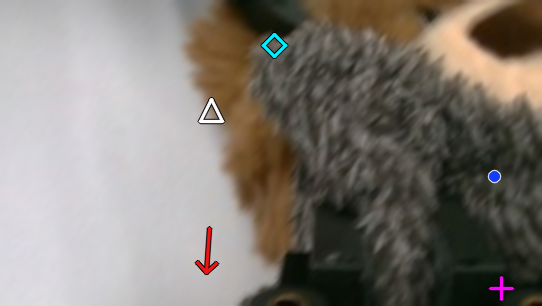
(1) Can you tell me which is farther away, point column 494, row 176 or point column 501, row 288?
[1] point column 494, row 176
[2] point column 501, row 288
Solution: 1
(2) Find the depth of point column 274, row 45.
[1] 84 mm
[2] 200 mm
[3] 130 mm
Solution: 3
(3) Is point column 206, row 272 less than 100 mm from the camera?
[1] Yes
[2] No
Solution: 2
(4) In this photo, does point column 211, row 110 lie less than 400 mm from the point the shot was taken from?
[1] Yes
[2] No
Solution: 1
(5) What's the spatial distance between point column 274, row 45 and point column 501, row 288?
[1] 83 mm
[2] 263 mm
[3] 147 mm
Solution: 1
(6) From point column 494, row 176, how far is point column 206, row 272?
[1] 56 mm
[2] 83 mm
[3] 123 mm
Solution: 3
